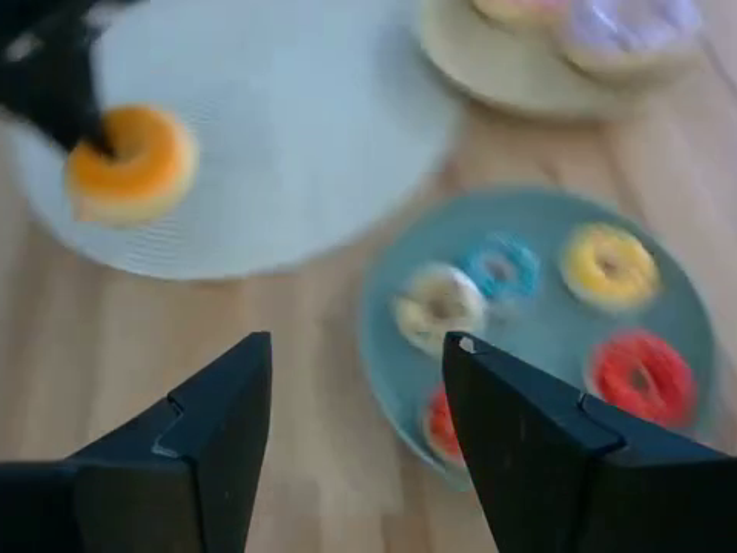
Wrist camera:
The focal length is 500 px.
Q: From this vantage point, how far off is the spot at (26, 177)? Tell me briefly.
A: It's roughly 36.4 centimeters from the lens.
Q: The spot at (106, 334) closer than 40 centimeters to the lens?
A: yes
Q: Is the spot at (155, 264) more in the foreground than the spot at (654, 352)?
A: no
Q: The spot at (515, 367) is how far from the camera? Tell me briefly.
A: About 8.8 centimeters from the camera.
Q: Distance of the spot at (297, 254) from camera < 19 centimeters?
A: no
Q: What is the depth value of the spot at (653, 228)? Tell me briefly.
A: Somewhere near 32.4 centimeters.
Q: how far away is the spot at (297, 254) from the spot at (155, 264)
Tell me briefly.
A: About 9.7 centimeters, straight-line.
